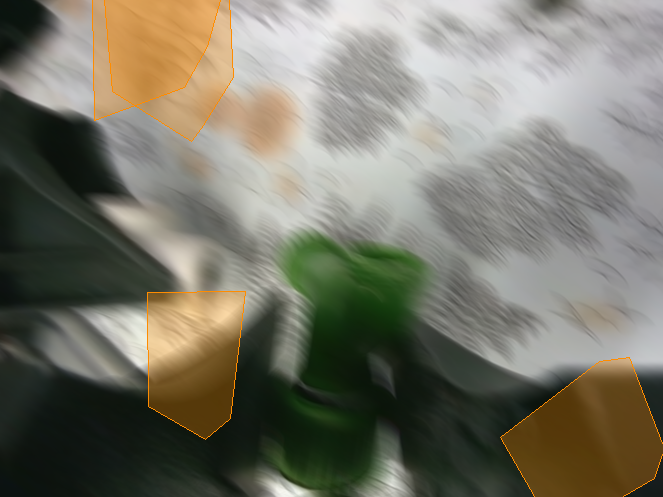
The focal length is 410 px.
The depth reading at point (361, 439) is 10 cm.
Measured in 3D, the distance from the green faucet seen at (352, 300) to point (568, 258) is 10 cm.
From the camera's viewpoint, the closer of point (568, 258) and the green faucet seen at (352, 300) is the green faucet seen at (352, 300).
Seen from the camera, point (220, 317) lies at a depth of 24 cm.
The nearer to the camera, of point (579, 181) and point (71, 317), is point (579, 181).
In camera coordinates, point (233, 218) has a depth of 23 cm.
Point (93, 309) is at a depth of 17 cm.
